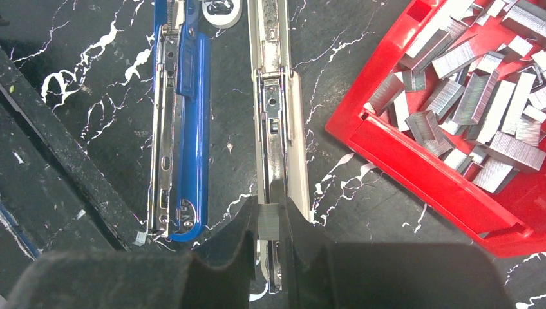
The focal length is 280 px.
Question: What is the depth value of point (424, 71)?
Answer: 172 mm

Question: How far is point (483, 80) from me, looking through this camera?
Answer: 166 mm

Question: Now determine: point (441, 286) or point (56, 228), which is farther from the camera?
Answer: point (56, 228)

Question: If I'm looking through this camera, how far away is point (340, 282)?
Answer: 39 mm

